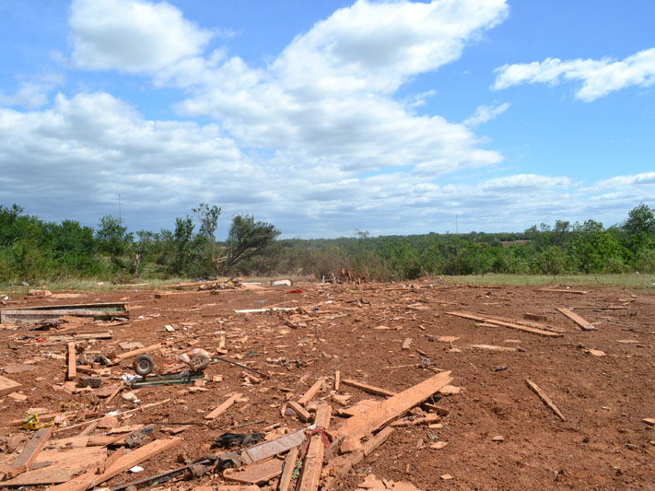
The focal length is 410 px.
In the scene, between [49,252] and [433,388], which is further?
[49,252]

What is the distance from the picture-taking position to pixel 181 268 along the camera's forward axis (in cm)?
2765

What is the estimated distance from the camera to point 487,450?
358cm

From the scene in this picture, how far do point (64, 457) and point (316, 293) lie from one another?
1232 cm

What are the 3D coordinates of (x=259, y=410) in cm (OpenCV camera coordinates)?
(-78, 188, 463)

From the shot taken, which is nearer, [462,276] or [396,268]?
[462,276]

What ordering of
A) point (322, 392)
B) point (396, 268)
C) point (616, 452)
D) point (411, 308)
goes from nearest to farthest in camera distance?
point (616, 452)
point (322, 392)
point (411, 308)
point (396, 268)

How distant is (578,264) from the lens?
76.2ft

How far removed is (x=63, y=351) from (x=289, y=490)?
18.9 feet

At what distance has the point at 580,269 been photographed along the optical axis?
23061 mm

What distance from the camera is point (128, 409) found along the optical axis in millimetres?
4775

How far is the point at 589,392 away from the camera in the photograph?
4835 mm

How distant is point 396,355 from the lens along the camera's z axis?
6.69 meters

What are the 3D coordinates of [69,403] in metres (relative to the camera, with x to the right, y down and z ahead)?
(-3.09, 1.90, 4.87)

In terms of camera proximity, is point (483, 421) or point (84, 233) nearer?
point (483, 421)

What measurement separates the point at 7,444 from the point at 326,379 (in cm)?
347

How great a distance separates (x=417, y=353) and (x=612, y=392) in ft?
8.82

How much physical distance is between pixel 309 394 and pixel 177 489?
2.09 m

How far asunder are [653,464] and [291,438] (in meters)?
3.02

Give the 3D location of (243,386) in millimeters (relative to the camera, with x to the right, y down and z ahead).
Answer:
(-1132, 1906, 5489)

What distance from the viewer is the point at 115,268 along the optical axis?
84.6 ft

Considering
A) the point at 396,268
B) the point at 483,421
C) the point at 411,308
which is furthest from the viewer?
the point at 396,268

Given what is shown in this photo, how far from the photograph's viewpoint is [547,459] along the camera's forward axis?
3.41 meters
